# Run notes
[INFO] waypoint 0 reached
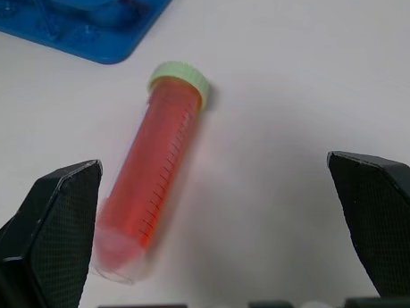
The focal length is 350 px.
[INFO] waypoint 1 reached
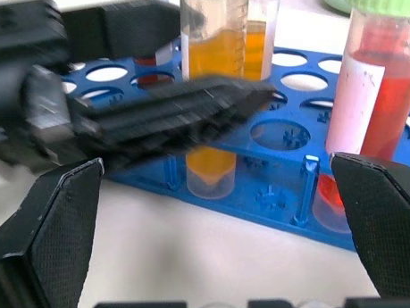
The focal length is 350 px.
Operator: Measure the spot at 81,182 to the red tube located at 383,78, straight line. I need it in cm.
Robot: 10.4 cm.
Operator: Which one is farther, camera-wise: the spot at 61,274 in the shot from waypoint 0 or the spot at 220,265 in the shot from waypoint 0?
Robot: The spot at 220,265 in the shot from waypoint 0.
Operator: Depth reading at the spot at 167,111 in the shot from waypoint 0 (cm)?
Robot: 18.1 cm.
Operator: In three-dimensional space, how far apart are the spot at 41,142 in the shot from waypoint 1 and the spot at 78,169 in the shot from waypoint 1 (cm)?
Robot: 2.7 cm.
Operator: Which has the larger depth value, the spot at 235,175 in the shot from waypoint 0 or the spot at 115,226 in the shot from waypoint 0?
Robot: The spot at 235,175 in the shot from waypoint 0.
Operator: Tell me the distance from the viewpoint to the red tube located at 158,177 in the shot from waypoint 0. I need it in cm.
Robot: 16.3 cm.
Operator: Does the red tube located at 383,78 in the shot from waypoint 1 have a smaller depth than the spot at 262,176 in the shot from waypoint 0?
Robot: Yes.
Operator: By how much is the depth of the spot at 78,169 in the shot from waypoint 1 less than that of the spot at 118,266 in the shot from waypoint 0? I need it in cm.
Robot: 6.3 cm.
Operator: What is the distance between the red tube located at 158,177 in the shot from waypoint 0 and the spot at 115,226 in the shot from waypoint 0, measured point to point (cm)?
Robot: 3.0 cm.
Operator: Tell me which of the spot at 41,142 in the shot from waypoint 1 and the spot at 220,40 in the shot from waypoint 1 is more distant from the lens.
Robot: The spot at 220,40 in the shot from waypoint 1.
